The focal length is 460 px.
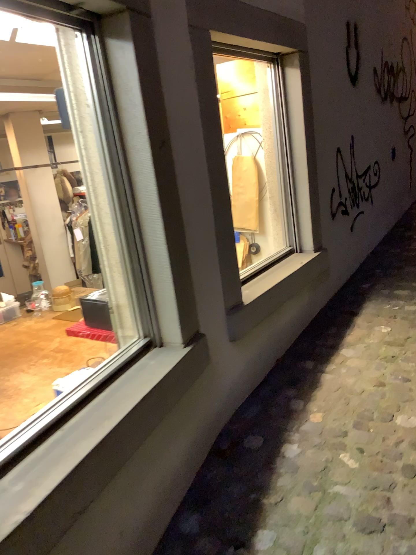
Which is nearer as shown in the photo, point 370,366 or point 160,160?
point 160,160

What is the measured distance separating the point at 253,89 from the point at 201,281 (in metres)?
1.21

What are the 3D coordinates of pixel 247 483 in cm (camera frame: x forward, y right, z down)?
(172, 15, 79)

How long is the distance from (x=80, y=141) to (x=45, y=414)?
967 mm

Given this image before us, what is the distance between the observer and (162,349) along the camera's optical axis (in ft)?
5.77

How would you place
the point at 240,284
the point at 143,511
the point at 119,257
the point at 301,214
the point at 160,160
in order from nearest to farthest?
the point at 143,511
the point at 160,160
the point at 119,257
the point at 240,284
the point at 301,214

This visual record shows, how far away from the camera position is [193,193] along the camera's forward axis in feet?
6.01

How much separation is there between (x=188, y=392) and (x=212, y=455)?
1.06ft

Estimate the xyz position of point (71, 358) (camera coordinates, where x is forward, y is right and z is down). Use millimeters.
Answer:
(2832, -834, 531)

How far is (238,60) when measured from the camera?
2.32m

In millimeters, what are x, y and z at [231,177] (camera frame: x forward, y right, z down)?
(2307, 125, -469)

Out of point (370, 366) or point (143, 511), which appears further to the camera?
point (370, 366)

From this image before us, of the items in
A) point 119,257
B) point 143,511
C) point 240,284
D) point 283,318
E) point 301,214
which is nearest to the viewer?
point 143,511

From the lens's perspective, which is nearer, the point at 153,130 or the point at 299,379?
the point at 153,130

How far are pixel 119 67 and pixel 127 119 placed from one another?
0.16m

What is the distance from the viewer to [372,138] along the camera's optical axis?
3.89 metres

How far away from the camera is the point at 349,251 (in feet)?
11.2

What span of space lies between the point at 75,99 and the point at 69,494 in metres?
1.31

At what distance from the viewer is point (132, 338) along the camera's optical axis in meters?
1.85

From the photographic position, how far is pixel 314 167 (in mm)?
2836

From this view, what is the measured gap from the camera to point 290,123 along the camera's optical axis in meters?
2.74

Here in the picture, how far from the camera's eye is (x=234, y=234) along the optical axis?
2.31 metres

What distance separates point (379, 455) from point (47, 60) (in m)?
2.92
